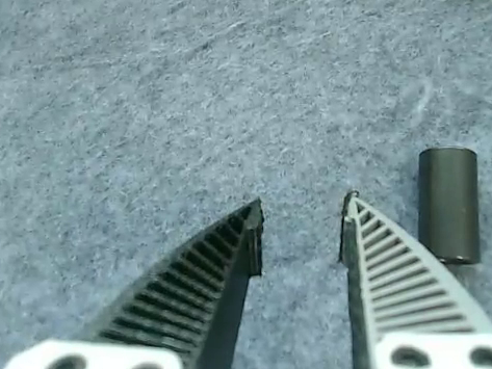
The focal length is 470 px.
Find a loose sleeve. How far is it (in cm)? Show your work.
Position in the image: (448, 205)
Edges: (449, 148), (449, 263)
Size in the image = 263 - 148 = 115 px
Physical size ≈ 3.4 cm
Distance = focal length · physical size / size in the image = 470 · 3.4 / 115 = 13.9 cm
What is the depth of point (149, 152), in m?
0.187
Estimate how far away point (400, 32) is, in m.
0.179
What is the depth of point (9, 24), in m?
0.233
